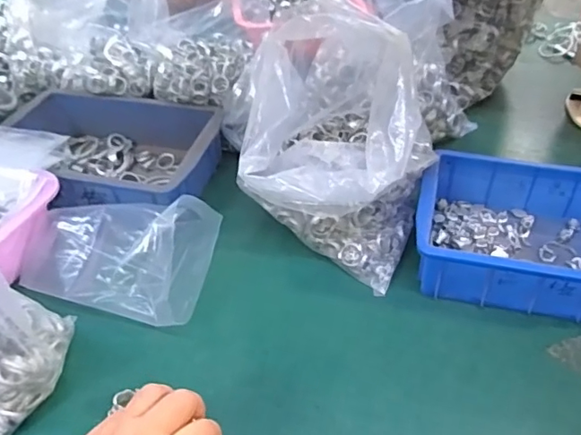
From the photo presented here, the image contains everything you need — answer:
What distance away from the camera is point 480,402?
0.42m

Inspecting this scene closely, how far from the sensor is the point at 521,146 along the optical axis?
0.73 m

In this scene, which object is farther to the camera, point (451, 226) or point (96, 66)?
point (96, 66)

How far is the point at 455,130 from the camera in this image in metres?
0.72

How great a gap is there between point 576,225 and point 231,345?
40.2cm

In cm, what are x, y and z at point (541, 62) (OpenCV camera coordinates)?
(45.2, -27.9, 90.1)

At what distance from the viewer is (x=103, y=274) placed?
1.672 feet

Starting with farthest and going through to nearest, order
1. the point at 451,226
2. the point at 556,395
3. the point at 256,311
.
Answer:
the point at 451,226
the point at 256,311
the point at 556,395

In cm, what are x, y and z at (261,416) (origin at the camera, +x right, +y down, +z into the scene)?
(-2.4, 16.8, 43.3)

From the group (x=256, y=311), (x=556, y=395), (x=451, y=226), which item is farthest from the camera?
(x=451, y=226)

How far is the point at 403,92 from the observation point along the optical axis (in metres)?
0.47

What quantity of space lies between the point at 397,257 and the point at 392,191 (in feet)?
0.23

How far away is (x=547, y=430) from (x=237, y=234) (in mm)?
375

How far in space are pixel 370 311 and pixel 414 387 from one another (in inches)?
3.66

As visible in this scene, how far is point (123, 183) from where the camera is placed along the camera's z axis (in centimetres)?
59.3

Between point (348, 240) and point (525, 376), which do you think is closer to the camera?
point (525, 376)

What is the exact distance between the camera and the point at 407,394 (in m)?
0.43

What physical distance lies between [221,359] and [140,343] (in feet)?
0.25

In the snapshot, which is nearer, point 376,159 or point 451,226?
point 376,159

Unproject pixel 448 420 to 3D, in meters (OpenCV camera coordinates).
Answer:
(0.133, 0.170, 0.413)

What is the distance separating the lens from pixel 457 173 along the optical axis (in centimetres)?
59.8

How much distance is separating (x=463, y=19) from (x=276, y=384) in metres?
0.58

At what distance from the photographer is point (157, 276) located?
1.639ft
